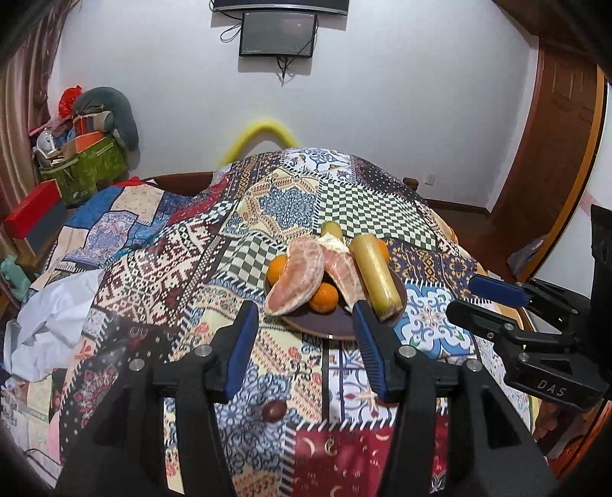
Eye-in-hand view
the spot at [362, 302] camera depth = 11 cm
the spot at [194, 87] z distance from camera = 102 cm
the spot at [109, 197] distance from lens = 67 cm
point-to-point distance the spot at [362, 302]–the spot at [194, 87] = 148 cm
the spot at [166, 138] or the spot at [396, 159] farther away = the spot at [396, 159]
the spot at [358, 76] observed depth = 109 cm
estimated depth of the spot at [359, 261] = 29 cm
